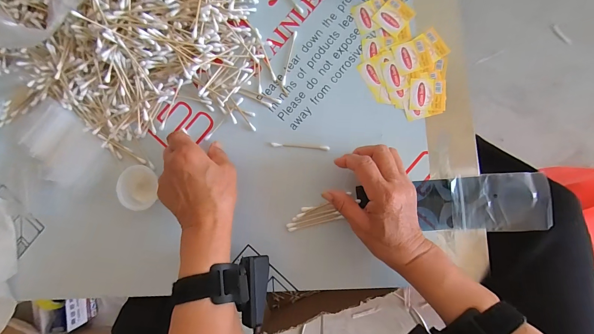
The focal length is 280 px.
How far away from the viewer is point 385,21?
0.36 metres

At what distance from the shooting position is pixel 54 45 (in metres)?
0.37

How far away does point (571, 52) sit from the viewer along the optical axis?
29.51 inches

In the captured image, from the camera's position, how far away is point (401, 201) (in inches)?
11.08

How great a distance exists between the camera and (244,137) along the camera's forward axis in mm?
364

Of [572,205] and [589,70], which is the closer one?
[572,205]

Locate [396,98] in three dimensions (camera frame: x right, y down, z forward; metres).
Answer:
(0.124, -0.085, 0.354)

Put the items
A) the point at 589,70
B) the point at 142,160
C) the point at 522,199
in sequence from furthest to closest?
the point at 589,70, the point at 142,160, the point at 522,199

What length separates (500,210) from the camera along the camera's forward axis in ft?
1.09

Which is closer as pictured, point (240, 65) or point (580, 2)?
point (240, 65)

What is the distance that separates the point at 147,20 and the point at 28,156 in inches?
9.72

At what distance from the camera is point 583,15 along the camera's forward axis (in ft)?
2.50

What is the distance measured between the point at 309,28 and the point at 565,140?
826 mm

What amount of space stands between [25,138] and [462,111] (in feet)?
1.85

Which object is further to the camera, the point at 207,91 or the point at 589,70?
the point at 589,70

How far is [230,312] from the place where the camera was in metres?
0.26

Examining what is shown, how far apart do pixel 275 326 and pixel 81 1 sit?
67.8 cm

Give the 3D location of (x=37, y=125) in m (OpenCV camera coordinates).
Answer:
(-0.342, -0.055, 0.373)

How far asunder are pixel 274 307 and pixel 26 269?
1.792 ft

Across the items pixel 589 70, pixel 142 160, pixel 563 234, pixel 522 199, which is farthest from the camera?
pixel 589 70

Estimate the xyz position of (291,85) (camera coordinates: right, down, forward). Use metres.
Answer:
(-0.007, -0.105, 0.367)

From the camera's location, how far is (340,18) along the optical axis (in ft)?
1.21

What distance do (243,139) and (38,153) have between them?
0.892 feet
